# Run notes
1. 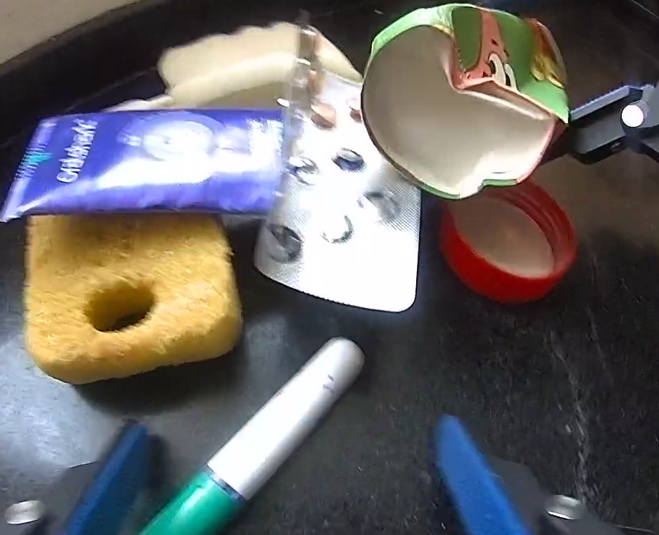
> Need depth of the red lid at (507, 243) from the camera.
~15cm
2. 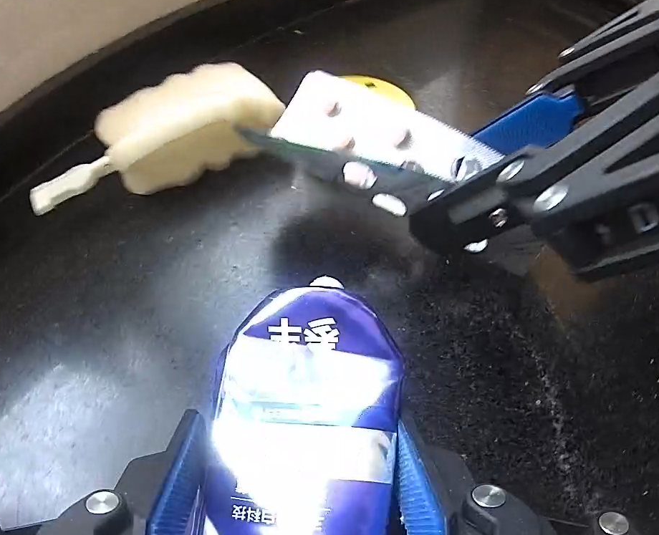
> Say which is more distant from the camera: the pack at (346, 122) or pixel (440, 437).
the pack at (346, 122)
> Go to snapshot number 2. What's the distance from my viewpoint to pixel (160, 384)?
~14cm
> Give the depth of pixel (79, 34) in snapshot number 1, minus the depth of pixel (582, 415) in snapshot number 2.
7cm
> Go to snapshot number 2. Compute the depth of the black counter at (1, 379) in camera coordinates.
~14cm
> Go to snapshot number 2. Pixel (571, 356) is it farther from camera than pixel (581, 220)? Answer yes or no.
yes
